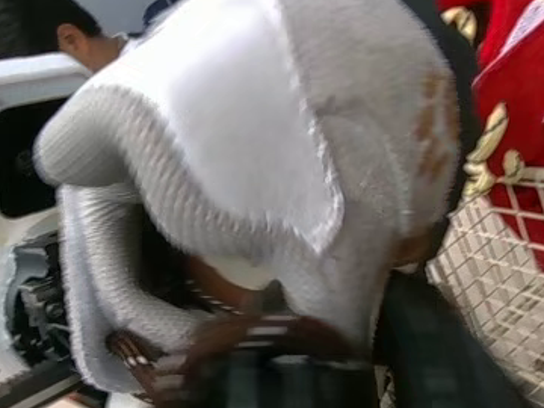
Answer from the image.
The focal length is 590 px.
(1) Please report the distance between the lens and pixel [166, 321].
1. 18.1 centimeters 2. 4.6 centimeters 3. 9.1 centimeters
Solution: 3
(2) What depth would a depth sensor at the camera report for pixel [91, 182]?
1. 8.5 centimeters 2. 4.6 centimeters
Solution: 1
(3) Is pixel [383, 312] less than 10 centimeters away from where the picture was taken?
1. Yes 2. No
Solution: 1
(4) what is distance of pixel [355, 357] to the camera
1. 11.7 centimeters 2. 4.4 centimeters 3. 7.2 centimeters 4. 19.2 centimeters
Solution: 3
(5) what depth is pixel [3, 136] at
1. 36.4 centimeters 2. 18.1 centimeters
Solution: 2
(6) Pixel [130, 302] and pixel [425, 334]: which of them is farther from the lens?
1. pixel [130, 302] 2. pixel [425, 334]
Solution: 1
